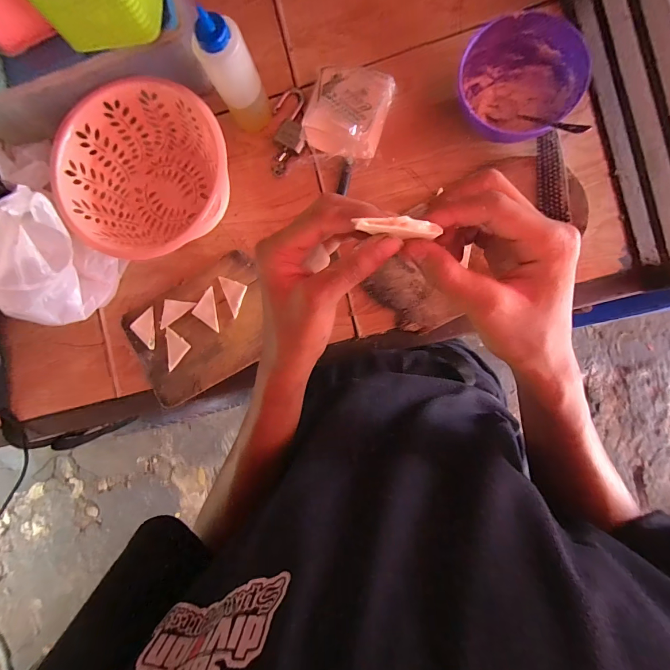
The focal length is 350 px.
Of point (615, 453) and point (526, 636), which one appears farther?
point (615, 453)

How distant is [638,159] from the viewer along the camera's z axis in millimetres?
453

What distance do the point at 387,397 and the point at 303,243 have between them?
186 mm

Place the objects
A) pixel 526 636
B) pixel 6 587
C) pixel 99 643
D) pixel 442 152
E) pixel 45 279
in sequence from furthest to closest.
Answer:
1. pixel 6 587
2. pixel 442 152
3. pixel 45 279
4. pixel 99 643
5. pixel 526 636

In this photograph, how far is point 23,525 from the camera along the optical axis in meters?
1.525

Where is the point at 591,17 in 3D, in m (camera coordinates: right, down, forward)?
(0.343, -0.425, 0.469)

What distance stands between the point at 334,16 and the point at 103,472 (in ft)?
5.690

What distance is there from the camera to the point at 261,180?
0.554 metres

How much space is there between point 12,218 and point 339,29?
0.527 m

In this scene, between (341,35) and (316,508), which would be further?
(341,35)

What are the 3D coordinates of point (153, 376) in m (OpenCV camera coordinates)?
(-0.280, 0.063, 0.540)

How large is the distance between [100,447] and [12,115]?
132.7cm

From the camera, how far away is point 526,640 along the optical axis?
14.1 centimetres

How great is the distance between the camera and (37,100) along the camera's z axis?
0.502 m

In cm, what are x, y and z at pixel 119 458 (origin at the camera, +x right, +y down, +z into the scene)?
(-90.5, 51.9, 147.1)

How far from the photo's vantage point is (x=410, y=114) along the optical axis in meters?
0.529

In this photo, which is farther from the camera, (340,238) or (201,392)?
(201,392)

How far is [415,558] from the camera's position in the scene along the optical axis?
17.8 cm

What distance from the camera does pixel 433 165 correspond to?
51.5cm

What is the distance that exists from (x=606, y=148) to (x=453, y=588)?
2.010 ft

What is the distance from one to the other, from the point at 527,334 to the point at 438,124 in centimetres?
46.3

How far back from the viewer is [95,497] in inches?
60.00

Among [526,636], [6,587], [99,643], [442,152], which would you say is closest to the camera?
[526,636]
